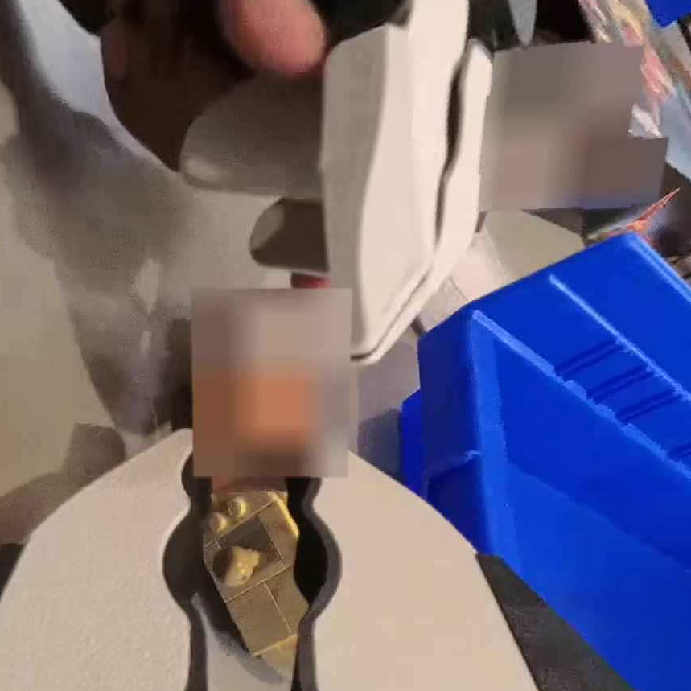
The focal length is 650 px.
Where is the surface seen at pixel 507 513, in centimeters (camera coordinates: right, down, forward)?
(5.1, 5.6, 20.9)

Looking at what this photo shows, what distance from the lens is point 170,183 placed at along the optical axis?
0.823 feet

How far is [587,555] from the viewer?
1.102 feet

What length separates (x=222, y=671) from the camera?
162 mm

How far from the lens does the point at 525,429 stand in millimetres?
303

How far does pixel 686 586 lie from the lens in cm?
40.5

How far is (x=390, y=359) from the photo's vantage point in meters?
0.298

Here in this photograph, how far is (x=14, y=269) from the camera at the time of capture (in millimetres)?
183

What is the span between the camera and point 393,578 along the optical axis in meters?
0.087

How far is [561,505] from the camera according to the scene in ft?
1.114
